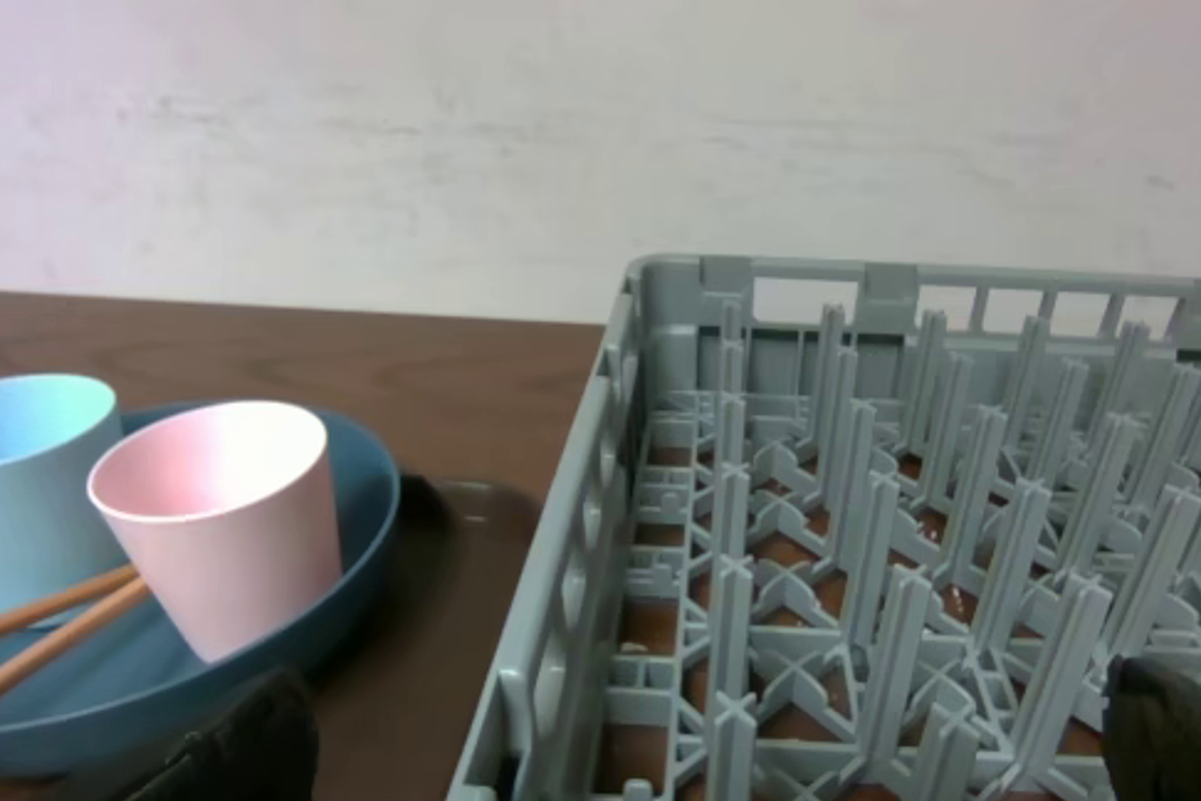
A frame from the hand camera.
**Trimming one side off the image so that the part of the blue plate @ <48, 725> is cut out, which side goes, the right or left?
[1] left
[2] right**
1

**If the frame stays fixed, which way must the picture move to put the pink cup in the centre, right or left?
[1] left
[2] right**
2

